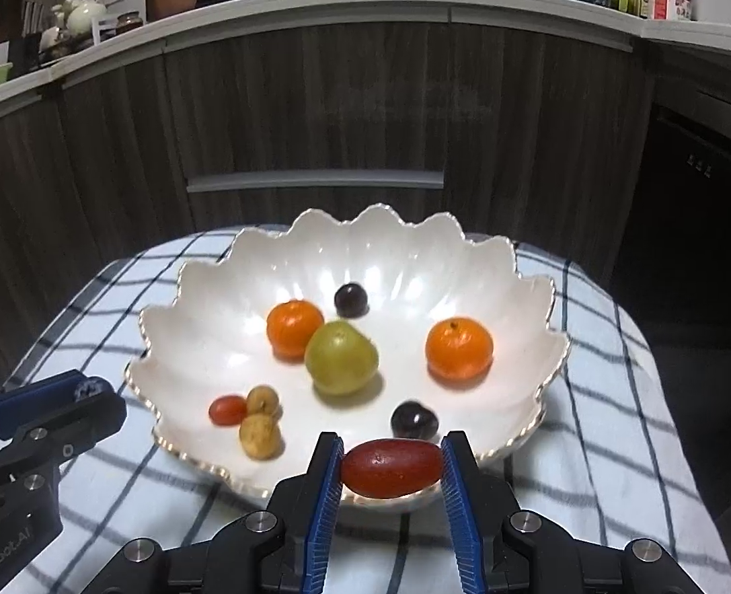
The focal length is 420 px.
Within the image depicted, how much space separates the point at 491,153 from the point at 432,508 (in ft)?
2.338

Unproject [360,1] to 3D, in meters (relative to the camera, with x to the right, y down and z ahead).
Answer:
(-0.019, -0.527, 0.600)

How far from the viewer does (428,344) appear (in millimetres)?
277

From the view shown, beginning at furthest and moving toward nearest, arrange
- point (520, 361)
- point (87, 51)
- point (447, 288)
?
point (87, 51)
point (447, 288)
point (520, 361)

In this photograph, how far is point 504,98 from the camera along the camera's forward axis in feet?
2.253

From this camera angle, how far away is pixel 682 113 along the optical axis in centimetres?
48.6

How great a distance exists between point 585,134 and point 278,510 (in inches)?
33.20

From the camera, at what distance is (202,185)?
0.878 metres

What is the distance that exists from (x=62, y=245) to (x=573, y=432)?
117.3 centimetres

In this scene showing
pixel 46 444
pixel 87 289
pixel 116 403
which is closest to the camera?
pixel 46 444

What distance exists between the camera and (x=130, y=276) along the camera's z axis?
0.428 meters

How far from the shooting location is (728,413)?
1.271ft

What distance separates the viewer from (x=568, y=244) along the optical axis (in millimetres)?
837

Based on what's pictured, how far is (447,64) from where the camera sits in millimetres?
668

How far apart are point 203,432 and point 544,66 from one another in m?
0.777

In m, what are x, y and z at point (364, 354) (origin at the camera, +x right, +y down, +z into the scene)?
(0.000, 0.036, 0.254)

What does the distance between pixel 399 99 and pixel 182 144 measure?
1.584ft

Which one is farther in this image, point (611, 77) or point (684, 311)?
point (611, 77)

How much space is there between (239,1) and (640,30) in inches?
29.10

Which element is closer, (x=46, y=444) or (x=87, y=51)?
(x=46, y=444)

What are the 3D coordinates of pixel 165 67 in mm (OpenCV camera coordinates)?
(-432, -498, 719)

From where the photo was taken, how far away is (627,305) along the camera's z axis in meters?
0.747
